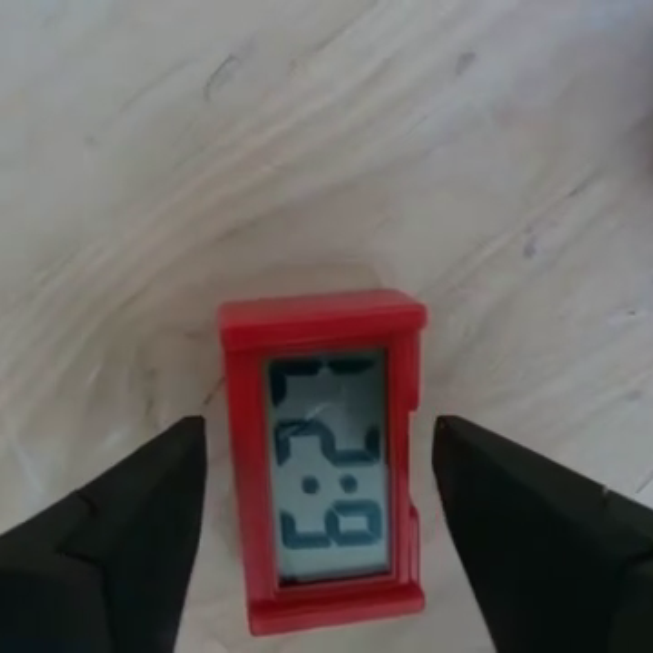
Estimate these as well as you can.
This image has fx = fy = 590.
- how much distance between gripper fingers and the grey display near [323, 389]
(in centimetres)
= 1.6
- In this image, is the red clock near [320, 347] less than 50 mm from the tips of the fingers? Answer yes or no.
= yes
